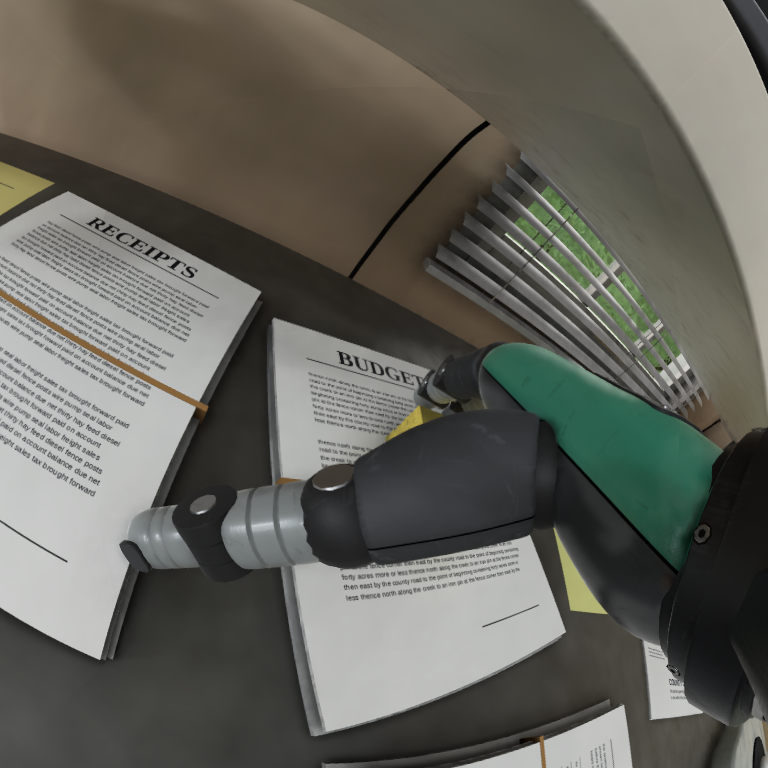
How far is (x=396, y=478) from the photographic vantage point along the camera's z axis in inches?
3.56

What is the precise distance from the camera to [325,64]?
303mm

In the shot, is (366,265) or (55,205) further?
(366,265)

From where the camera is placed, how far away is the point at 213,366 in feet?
0.700

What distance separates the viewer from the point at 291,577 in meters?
0.169

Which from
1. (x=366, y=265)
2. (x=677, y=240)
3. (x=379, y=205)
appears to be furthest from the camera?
(x=366, y=265)

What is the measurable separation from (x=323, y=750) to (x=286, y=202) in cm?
50.4

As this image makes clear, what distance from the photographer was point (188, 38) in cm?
25.0

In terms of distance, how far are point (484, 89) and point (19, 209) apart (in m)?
0.365

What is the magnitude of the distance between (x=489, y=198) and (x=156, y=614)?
20.39 inches

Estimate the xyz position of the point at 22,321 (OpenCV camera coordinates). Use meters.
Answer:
(-0.201, -0.035, 0.140)

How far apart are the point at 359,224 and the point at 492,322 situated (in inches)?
10.41

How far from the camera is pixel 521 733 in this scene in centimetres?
16.0

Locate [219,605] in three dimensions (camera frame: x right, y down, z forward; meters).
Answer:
(-0.075, 0.101, 0.141)

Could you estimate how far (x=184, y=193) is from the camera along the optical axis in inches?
15.18

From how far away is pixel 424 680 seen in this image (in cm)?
15.6

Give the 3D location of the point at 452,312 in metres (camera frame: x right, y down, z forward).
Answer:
(0.104, -0.109, 0.562)

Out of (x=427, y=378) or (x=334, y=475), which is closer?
(x=334, y=475)

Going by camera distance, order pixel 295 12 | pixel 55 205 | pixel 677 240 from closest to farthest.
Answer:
1. pixel 677 240
2. pixel 55 205
3. pixel 295 12

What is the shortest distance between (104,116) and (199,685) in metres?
0.550

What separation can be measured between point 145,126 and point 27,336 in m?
0.342

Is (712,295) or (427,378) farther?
(427,378)

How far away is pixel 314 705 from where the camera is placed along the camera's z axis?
127 millimetres
